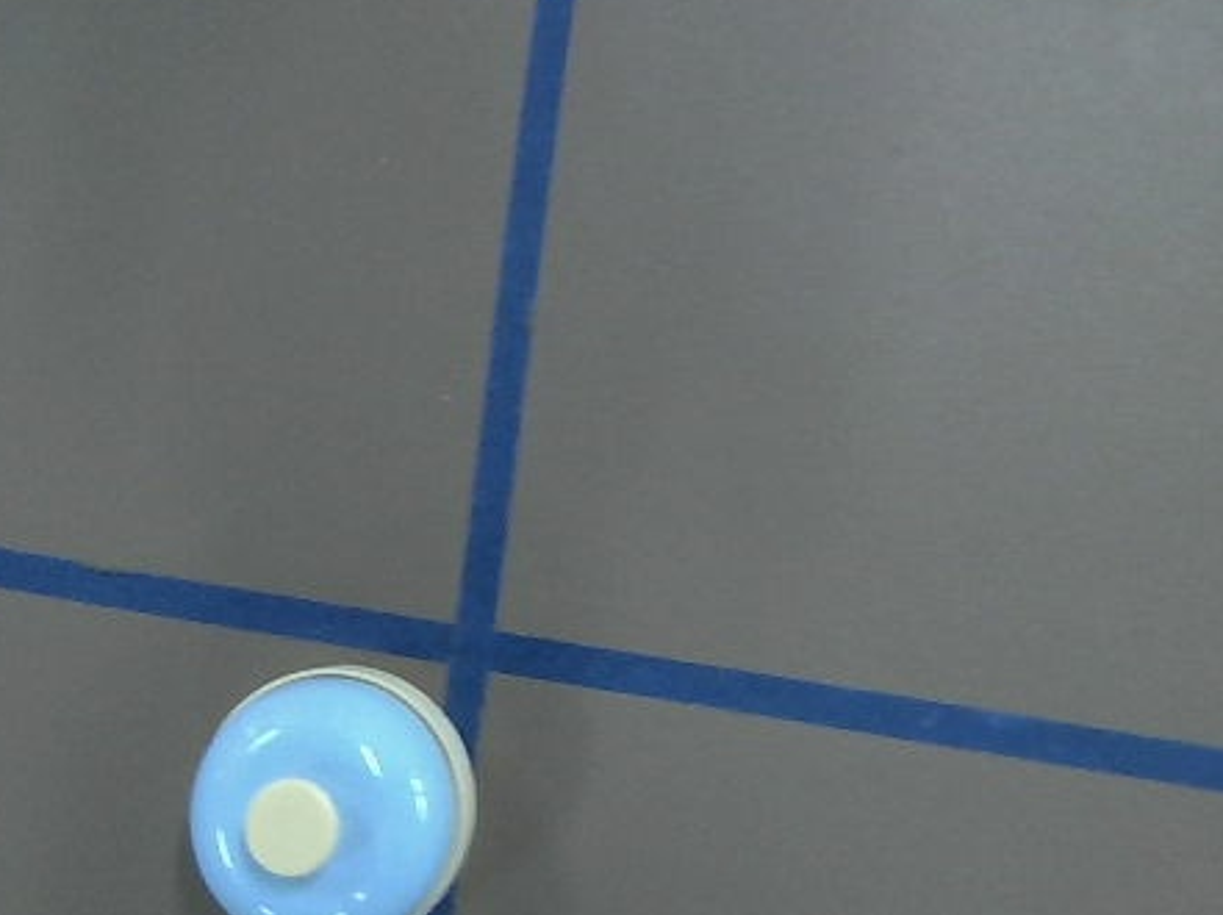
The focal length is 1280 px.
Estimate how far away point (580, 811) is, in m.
0.304
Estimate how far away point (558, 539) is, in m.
0.312
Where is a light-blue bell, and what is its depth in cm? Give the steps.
Position in the image: (331, 819)
Edges: (192, 809), (472, 809)
Size in pixels = 472 - 192 = 280 px
Actual size ≈ 6.2 cm
Depth = focal length · actual size / size in pixels = 1280 · 6.2 / 280 = 28.3 cm
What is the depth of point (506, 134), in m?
0.325
